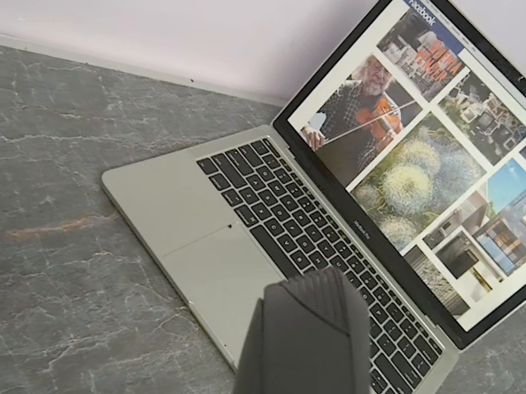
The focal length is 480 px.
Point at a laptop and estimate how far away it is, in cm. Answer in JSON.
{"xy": [417, 176], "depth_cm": 48.0}
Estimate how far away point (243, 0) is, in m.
0.51
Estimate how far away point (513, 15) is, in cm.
63.8
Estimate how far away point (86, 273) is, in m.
0.34
